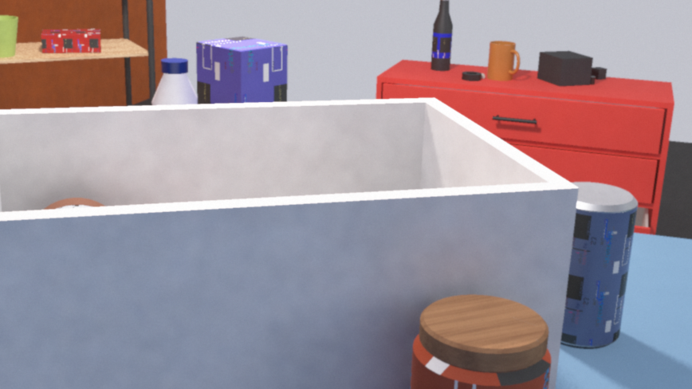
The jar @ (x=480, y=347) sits 499 mm from the camera.
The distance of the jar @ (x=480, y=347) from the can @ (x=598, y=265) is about 239 mm.
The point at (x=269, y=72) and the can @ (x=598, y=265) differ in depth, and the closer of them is the can @ (x=598, y=265).
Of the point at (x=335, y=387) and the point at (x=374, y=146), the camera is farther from the point at (x=374, y=146).
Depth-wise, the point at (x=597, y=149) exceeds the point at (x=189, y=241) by 2057 mm.
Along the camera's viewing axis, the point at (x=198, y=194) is 766 mm out.
